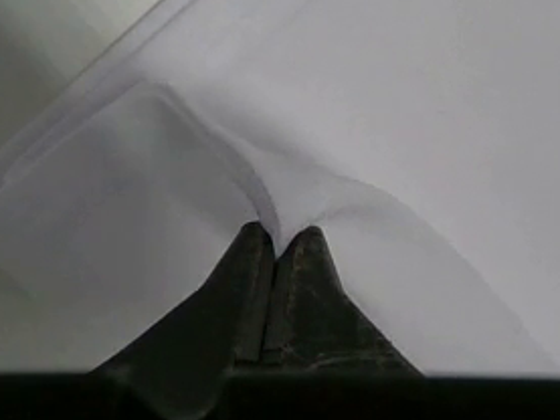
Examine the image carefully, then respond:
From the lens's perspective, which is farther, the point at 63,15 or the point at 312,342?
the point at 63,15

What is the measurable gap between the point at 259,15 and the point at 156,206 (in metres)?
0.056

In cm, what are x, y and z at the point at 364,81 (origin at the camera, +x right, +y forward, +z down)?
(2.3, 20.9, -3.4)

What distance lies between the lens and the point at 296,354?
0.086m

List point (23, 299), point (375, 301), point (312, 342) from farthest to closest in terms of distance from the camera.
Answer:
point (375, 301)
point (23, 299)
point (312, 342)

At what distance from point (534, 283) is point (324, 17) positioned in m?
0.105

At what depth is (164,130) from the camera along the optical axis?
202 millimetres

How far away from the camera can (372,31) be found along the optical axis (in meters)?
0.204

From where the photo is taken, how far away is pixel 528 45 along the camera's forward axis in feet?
0.702

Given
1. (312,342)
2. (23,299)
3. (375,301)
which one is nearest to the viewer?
(312,342)

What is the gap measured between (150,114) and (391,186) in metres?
0.069

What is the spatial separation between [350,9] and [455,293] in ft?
0.298

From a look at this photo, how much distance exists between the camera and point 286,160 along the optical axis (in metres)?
0.212

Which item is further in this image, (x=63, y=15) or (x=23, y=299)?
(x=23, y=299)

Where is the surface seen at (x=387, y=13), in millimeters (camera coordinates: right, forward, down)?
(28, 204, -52)

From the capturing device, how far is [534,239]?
235mm

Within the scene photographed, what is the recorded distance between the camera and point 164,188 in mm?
208

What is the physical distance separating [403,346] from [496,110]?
75mm

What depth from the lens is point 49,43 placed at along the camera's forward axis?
7.48 inches

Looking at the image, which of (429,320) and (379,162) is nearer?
(379,162)

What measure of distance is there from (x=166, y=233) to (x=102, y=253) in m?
0.017

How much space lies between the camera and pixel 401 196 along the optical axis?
0.728 feet

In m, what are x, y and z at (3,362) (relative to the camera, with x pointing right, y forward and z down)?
(-0.073, 0.215, 0.040)
